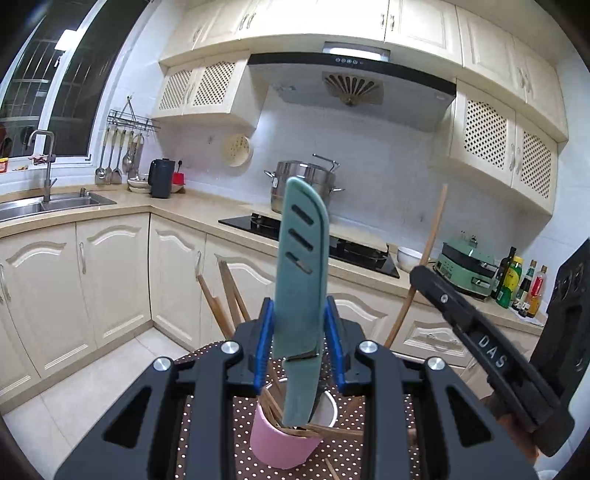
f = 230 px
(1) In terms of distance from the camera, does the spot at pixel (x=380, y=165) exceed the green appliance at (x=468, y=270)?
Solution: Yes.
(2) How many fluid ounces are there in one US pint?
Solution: There are 16 US fluid ounces in one US pint.
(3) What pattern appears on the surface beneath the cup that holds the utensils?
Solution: The surface is dark brown with small white dots.
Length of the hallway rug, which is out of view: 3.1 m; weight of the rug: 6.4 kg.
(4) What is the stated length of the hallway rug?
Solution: 3.1 m
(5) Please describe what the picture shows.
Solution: The picture shows a kitchen with cream cabinets, a sink, a hob and a range hood, with a cup of utensils in the foreground between black and blue gripper parts.
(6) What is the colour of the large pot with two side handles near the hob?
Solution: Silver
